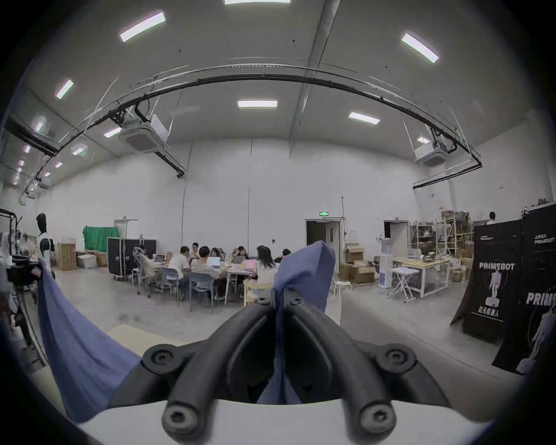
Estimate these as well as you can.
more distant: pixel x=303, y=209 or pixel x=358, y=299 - Pixel x=303, y=209.
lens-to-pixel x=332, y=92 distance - 374 centimetres.
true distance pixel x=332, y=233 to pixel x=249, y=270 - 450 centimetres.
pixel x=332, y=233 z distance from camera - 671 centimetres.
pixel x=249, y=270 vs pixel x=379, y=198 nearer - Pixel x=249, y=270.
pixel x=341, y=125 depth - 534 centimetres.
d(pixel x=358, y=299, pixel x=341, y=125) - 645 centimetres.
